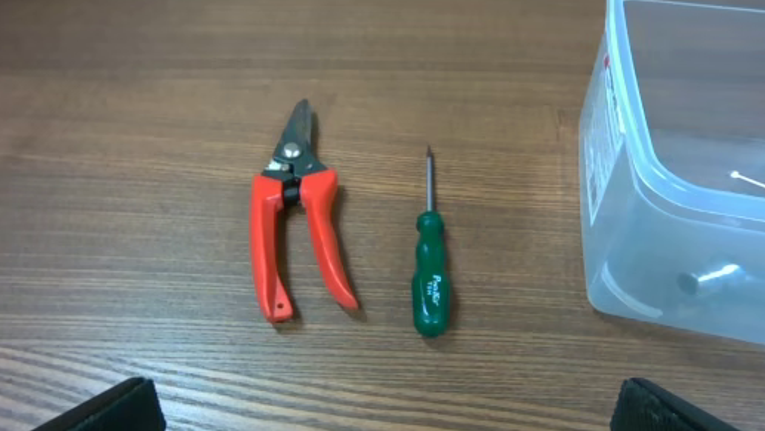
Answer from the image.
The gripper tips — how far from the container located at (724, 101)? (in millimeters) 324 mm
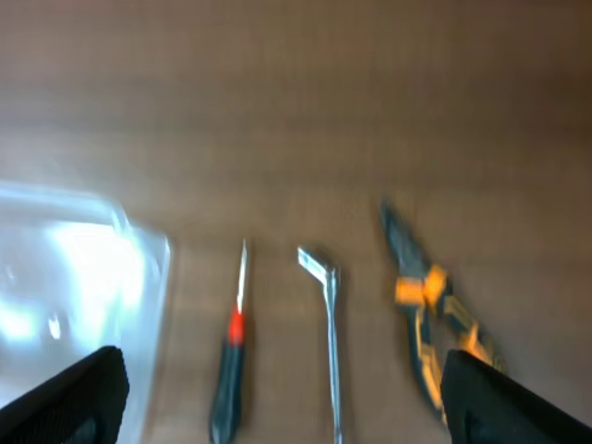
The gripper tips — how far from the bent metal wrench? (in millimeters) 211 mm
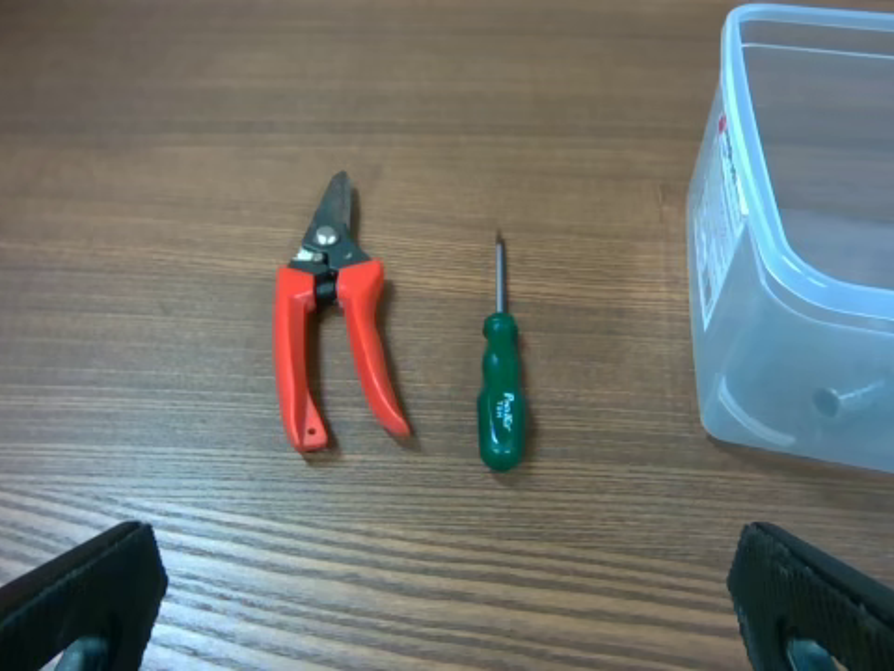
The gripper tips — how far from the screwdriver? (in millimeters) 140 mm
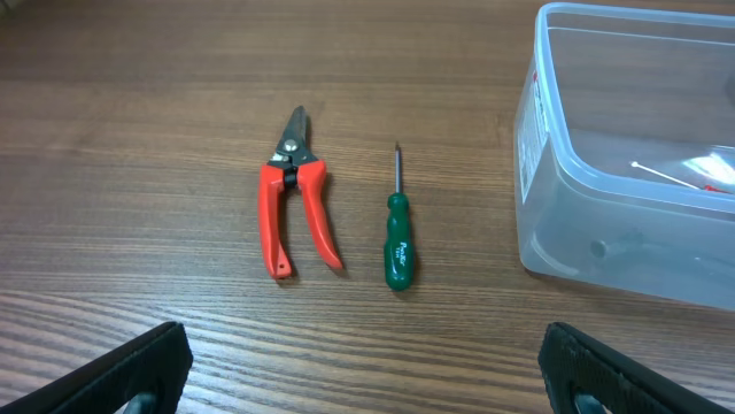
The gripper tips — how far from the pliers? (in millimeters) 209 mm
